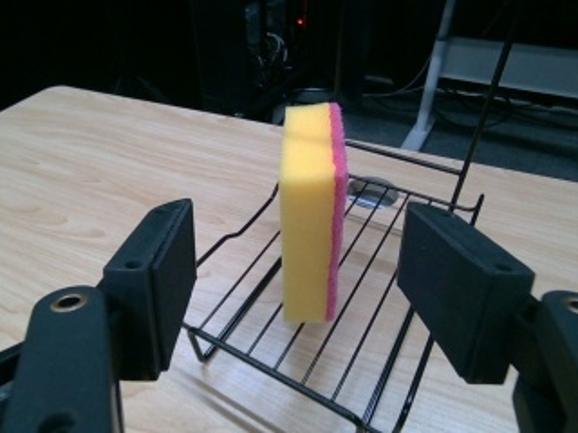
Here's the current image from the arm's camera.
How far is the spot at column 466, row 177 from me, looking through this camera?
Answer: 400 mm
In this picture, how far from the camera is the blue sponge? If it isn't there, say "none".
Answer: none
